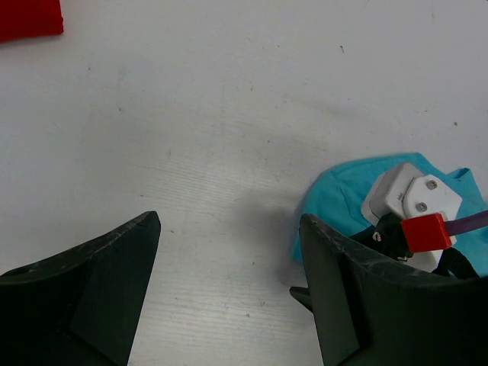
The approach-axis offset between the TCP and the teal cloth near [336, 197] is 5 inches.
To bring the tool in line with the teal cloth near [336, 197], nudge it right.
